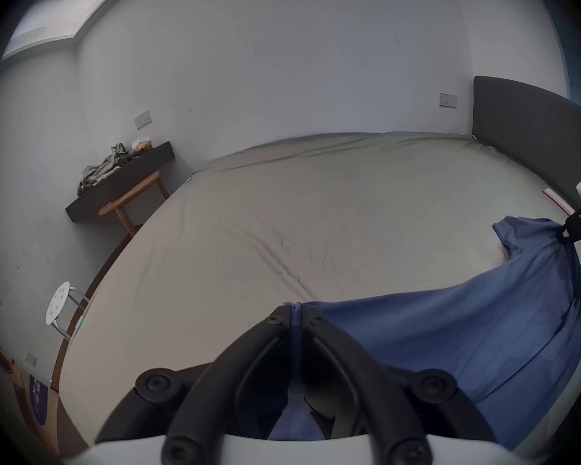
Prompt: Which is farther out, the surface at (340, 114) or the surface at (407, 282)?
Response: The surface at (340, 114).

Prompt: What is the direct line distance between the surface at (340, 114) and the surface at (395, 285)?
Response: 1.080 m.

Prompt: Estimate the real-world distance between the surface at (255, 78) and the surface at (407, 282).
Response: 1.219 m.

